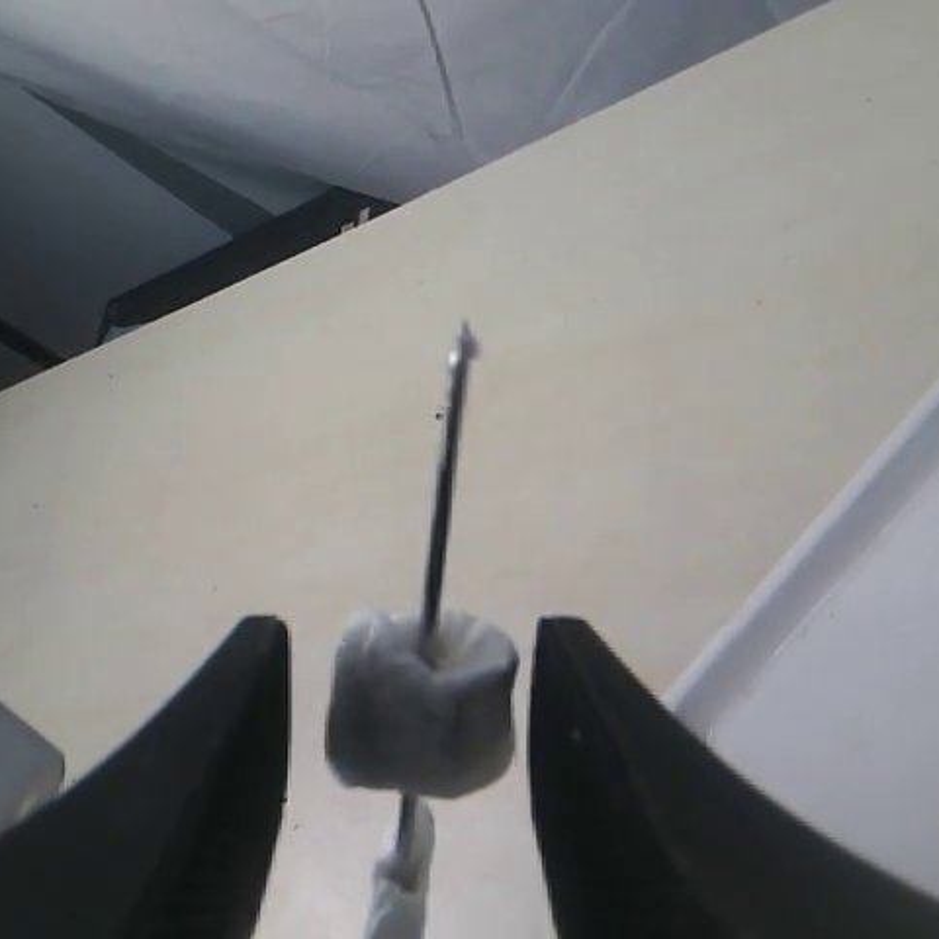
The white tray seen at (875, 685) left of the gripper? nope
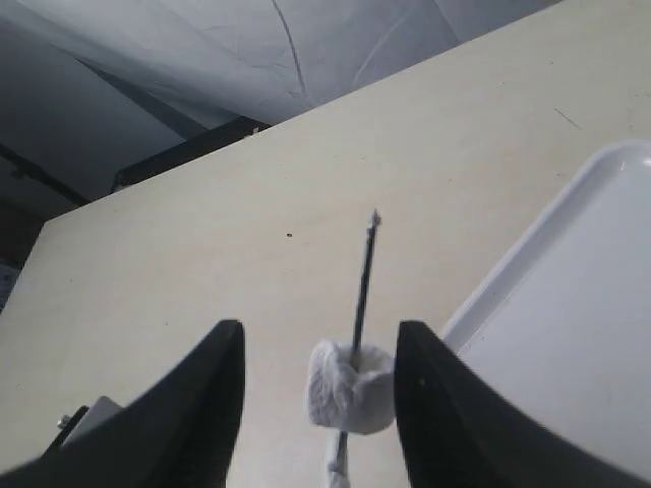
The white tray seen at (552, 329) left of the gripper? nope
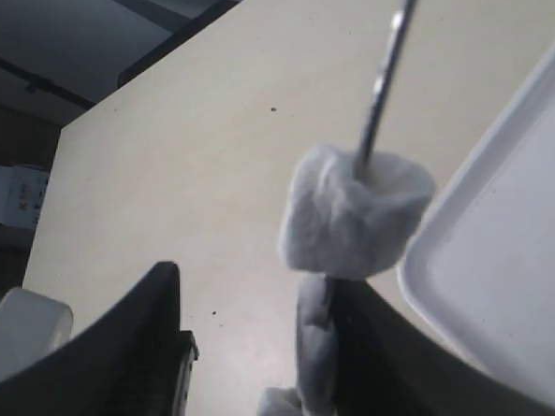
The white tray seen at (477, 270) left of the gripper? nope
